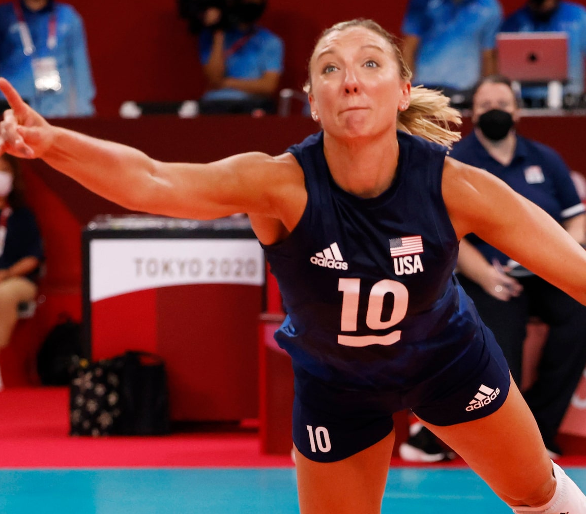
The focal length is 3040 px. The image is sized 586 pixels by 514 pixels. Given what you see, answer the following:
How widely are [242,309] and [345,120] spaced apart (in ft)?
34.2

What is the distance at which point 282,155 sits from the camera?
6.82 metres

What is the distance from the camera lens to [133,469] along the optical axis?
15021 mm

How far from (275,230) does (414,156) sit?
0.37m

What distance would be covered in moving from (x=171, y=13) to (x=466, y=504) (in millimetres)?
12690

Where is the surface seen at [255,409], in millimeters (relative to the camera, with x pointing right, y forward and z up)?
(-215, 17257, -863)

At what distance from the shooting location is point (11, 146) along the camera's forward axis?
18.4ft

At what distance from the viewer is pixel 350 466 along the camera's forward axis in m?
7.12

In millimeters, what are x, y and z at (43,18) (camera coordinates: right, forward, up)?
(-1737, 21255, 1665)

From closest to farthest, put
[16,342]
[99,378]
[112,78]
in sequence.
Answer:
[99,378]
[16,342]
[112,78]

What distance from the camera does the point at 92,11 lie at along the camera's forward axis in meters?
25.3

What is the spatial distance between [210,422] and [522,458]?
1062cm

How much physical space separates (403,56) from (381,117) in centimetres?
47

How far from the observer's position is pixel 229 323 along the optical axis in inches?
674

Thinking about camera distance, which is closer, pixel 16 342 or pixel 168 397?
pixel 168 397

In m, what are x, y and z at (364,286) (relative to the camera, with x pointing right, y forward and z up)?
(0.16, 6.71, -0.07)

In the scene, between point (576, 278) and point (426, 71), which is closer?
point (576, 278)

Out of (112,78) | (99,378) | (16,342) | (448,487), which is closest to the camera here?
(448,487)

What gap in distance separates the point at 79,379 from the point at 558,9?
17.8ft

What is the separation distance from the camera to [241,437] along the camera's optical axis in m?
17.0

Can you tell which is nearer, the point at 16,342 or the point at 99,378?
the point at 99,378

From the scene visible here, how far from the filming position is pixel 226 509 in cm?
1296

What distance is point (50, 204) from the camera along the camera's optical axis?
20900 millimetres
